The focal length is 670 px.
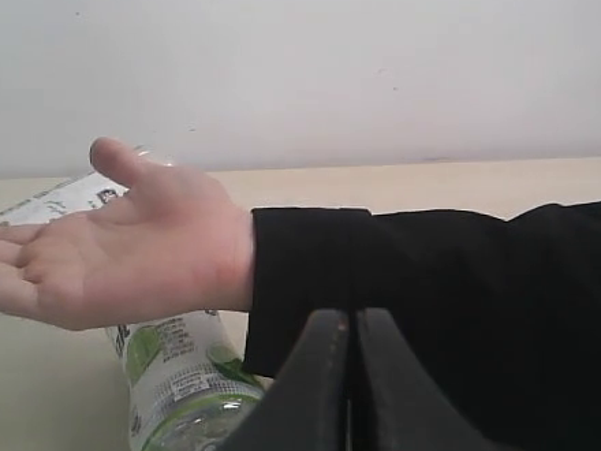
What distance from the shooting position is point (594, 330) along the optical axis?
0.917 ft

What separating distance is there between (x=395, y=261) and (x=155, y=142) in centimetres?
45.0

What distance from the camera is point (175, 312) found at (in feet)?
0.95

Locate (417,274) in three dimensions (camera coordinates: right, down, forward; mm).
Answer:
(50, 21, 287)

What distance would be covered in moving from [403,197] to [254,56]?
0.19 m

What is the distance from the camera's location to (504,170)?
65.5 centimetres

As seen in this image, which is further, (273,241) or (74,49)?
(74,49)

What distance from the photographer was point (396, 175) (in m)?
0.65

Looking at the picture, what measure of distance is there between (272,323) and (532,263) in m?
0.12

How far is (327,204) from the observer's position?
612 millimetres

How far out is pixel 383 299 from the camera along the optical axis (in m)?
0.29

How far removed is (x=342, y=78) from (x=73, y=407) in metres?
0.38

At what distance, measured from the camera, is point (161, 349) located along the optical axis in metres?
0.36

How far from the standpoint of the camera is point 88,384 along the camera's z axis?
1.404 ft

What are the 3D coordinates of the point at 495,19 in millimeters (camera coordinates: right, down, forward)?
(181, -192, 607)

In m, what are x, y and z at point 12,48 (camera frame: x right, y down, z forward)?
(-0.262, -0.162, 0.629)

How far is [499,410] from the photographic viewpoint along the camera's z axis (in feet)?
0.97

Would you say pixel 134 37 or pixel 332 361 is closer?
pixel 332 361

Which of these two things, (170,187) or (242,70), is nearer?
(170,187)

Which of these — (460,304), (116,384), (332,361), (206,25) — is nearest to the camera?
(332,361)

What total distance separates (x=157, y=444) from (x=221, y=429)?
28mm

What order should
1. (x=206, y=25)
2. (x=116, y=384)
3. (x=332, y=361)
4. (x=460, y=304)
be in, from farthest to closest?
(x=206, y=25)
(x=116, y=384)
(x=460, y=304)
(x=332, y=361)

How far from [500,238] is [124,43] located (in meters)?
0.45
